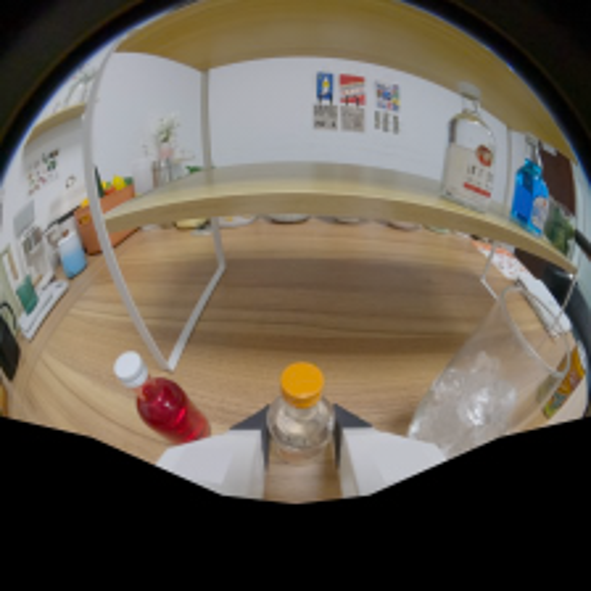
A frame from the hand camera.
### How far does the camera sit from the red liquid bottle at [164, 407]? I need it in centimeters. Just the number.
10.7

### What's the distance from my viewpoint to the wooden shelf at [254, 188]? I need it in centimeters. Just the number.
10.4

